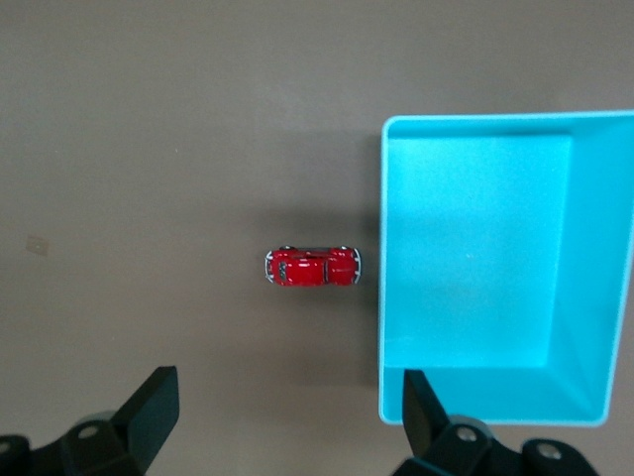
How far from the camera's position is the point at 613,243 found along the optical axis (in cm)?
38.2

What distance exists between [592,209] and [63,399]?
71.0cm

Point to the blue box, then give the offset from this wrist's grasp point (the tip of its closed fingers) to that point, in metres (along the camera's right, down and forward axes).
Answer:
[466,258], offset (0.191, -0.037, 0.307)

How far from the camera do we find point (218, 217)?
1.553ft

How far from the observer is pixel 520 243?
1.524ft

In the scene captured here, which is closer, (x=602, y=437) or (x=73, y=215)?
(x=73, y=215)

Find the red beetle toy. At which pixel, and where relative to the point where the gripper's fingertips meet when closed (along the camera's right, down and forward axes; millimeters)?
[312, 268], offset (3, -27, 279)

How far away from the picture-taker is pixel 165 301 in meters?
0.497

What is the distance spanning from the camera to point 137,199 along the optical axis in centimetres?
47.2

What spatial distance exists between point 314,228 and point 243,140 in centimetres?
13.5

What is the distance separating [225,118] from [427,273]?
30.7 cm

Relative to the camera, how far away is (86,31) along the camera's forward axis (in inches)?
17.13

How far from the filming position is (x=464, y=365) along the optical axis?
1.639 feet

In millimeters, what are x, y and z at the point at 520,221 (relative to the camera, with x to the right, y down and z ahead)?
(243, -22, 460)

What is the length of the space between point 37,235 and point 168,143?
0.213 meters

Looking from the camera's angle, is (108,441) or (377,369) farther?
(377,369)

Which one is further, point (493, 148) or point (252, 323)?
point (252, 323)

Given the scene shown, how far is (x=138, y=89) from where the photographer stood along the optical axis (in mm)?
446

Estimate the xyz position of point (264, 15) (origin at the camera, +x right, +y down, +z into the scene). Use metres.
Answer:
(-0.062, -0.250, 0.425)
